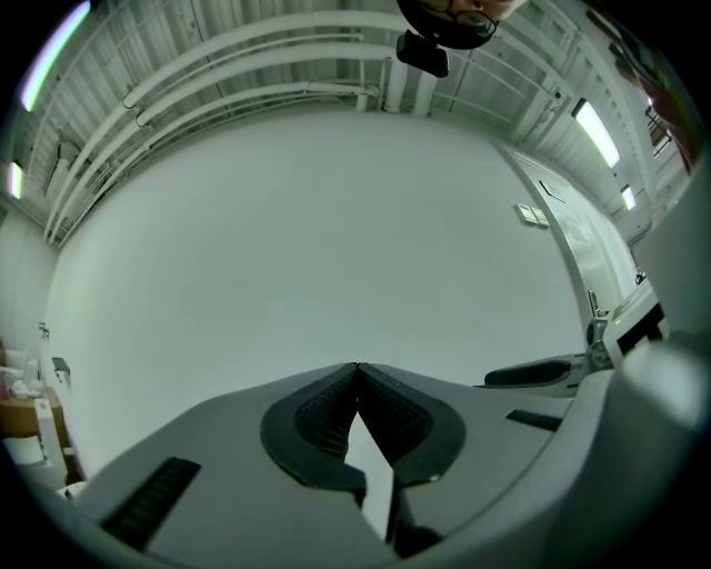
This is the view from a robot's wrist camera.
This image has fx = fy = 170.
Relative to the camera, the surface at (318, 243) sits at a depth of 0.359 m.
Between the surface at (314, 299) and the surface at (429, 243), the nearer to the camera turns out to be the surface at (314, 299).
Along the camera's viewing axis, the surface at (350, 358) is 0.282 m out.
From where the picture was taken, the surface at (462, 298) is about 0.335 m away.
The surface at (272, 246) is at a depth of 0.355 m.
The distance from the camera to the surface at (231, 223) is 0.383 m.
